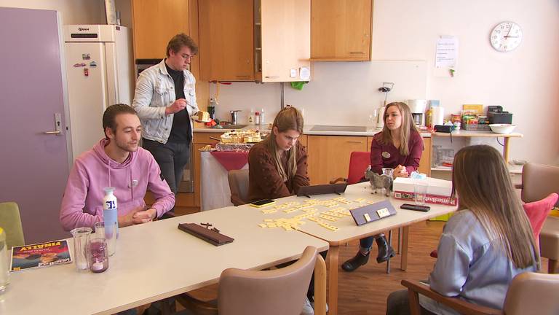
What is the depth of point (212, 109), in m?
5.289
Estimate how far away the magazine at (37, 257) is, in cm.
166.8
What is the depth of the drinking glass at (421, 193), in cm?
248.6
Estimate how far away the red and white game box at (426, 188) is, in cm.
249.4
